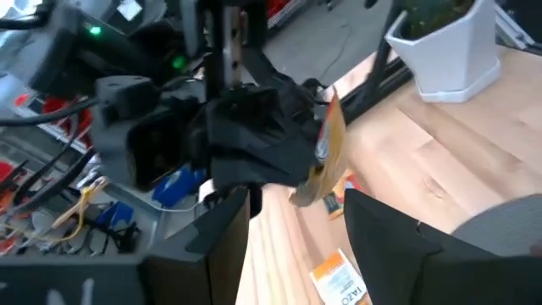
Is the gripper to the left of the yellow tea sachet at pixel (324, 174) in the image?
Yes

